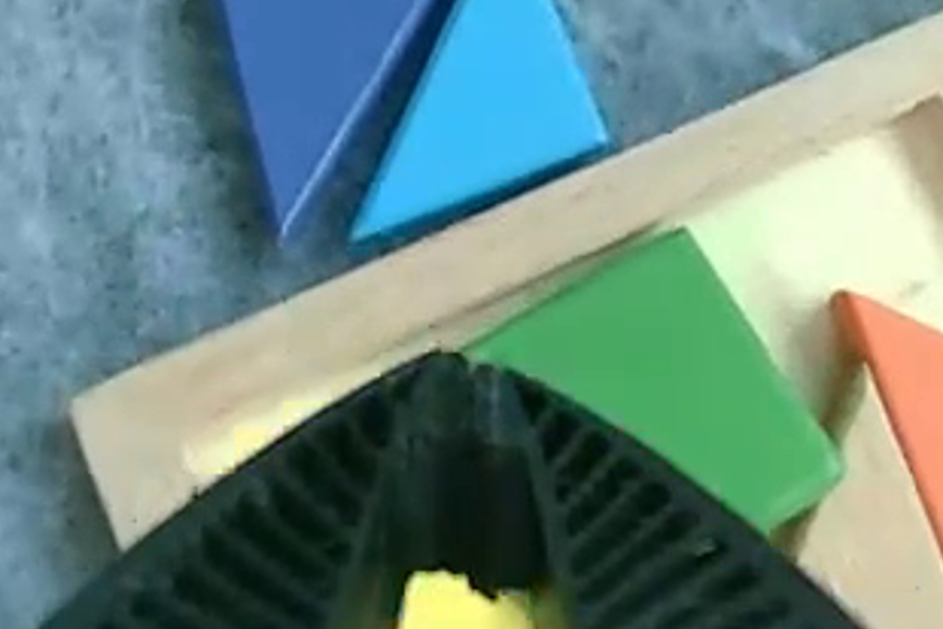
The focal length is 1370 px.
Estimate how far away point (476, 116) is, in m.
0.17
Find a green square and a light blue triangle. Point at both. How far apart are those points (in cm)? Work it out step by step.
Green square: at (652, 344), depth: about 16.0 cm
Light blue triangle: at (503, 110), depth: about 16.7 cm
Difference across the image: about 3.3 cm
Depth difference = 16.7 - 16.0 = 0.7 cm
Straight-line distance = sqrt(difference across the image^2 + depth difference^2) = sqrt(3.3^2 + 0.7^2) = 3.4 cm
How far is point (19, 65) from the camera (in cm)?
17.2
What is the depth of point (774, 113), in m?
0.17
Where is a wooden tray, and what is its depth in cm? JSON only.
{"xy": [886, 177], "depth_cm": 17.5}
